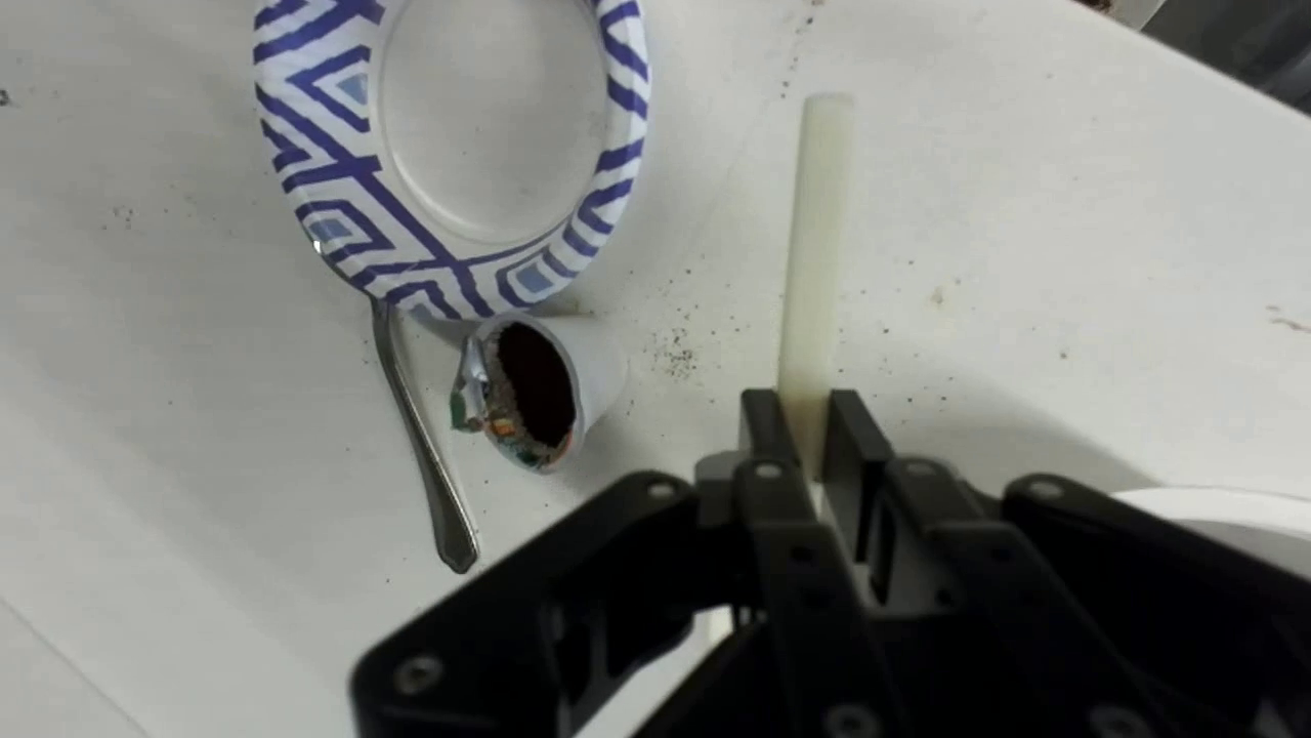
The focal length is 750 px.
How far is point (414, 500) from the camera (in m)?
0.34
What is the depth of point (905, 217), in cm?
23.1
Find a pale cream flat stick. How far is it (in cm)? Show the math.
Position in the image: (818, 235)
Opposite edges: (785, 281), (838, 286)
Size in the image = √((838 − 785)² + (286 − 281)²) = 53 px
True size ≈ 1.0 cm
Distance from the camera = focal length × true size / size in the image = 750 × 1.0 / 53 = 14.2 cm
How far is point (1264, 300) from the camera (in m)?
0.20
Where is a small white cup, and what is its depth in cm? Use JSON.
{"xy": [597, 364], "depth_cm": 25.8}
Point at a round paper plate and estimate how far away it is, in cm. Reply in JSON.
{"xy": [497, 101], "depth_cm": 27.0}
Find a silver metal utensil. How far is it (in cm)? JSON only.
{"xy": [423, 442], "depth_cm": 32.8}
